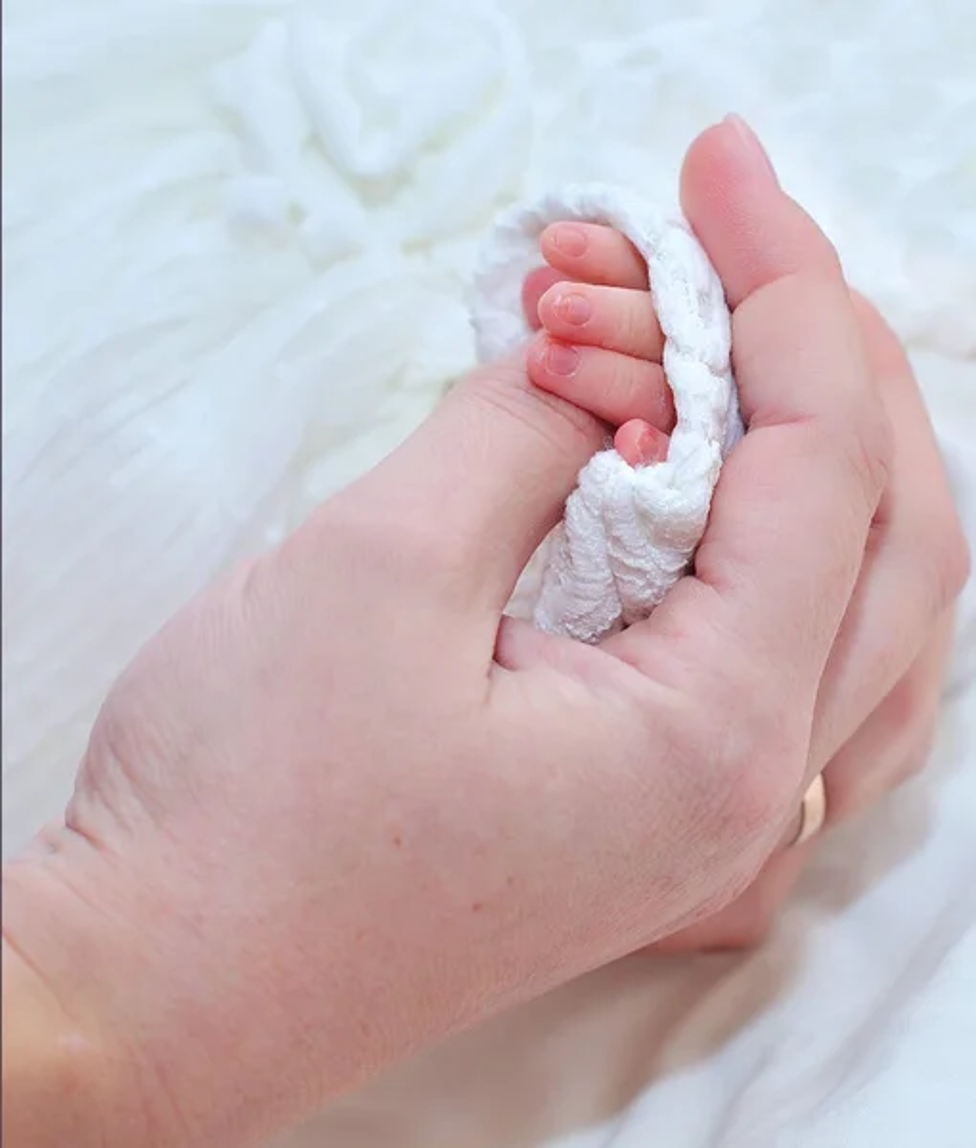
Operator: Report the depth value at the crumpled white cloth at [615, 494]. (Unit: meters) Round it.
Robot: 0.31 m
